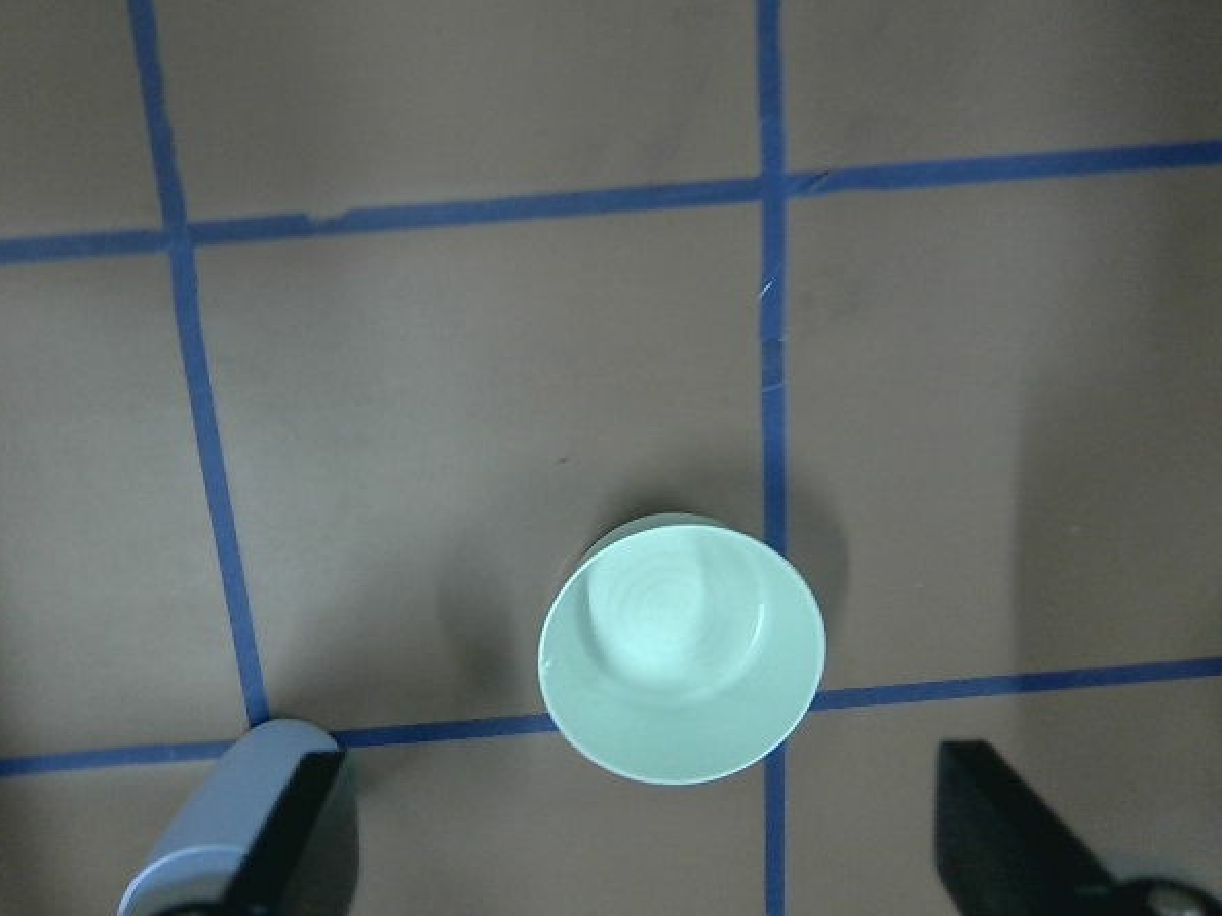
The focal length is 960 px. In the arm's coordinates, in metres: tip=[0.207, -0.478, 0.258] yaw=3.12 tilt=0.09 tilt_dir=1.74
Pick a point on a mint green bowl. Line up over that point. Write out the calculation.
Mint green bowl: pixel (680, 654)
Where the gripper would land: (586, 435)
Offset right in the picture ≈ 0.042 m
Offset up in the picture ≈ -0.106 m
Picture right, in the arm's axes = (cos(yaw), sin(yaw)) = (cos(3.12), sin(3.12)) = (-1.000, 0.022)
Picture up, in the arm's axes = (-sin(yaw), cos(yaw)) = (-0.022, -1.000)
Move = offset right × picture right + offset up × picture up = 0.042 × (-1.000, 0.022) + (-0.106) × (-0.022, -1.000) = (-0.040, 0.107) m
New position = tip + move = (0.207, -0.478) + (-0.040, 0.107) = (0.167, -0.371) m
Length of the move = √((-0.040)² + 0.107²) = 0.114 m
Already lined up (within 0.02 m)? 0.114 ≥ 0.02, so no
